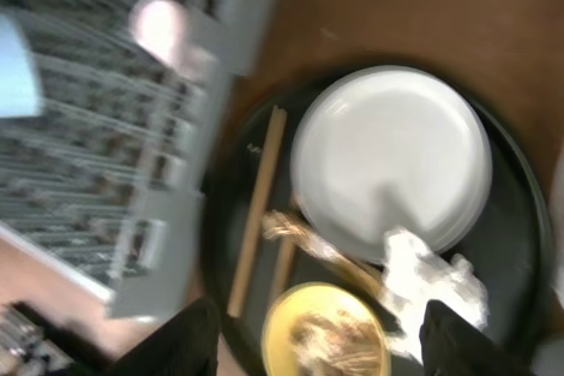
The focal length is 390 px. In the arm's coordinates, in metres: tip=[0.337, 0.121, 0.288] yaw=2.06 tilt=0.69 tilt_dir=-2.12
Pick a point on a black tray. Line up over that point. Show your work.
Black tray: pixel (505, 246)
Where the gripper would land: (436, 259)
Offset right in the image ≈ 0.056 m
Offset up in the image ≈ 0.011 m
Image right, in the arm's axes = (cos(yaw), sin(yaw)) = (cos(2.06), sin(2.06)) = (-0.470, 0.883)
Image up, in the arm's axes = (-sin(yaw), cos(yaw)) = (-0.883, -0.470)
Move = offset right × image right + offset up × image up = 0.056 × (-0.470, 0.883) + 0.011 × (-0.883, -0.470) = (-0.036, 0.044) m
Goal = tip + move = (0.337, 0.121) + (-0.036, 0.044) = (0.301, 0.165) m
Distance to move = √((-0.036)² + 0.044²) = 0.057 m
Lined up to begin with (within 0.02 m)? 0.057 ≥ 0.02, so no
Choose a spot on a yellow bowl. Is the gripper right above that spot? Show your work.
Yellow bowl: pixel (313, 297)
Where the gripper would land: (436, 259)
Offset right in the image ≈ -0.116 m
Offset up in the image ≈ -0.040 m
Image right, in the arm's axes = (cos(yaw), sin(yaw)) = (cos(2.06), sin(2.06)) = (-0.470, 0.883)
Image up, in the arm's axes = (-sin(yaw), cos(yaw)) = (-0.883, -0.470)
Move = offset right × image right + offset up × image up = -0.116 × (-0.470, 0.883) + (-0.040) × (-0.883, -0.470) = (0.090, -0.084) m
Goal = tip + move = (0.337, 0.121) + (0.090, -0.084) = (0.427, 0.037) m
Distance to move = √(0.090² + (-0.084)²) = 0.123 m
Lined up (within 0.02 m)? 0.123 ≥ 0.02, so no
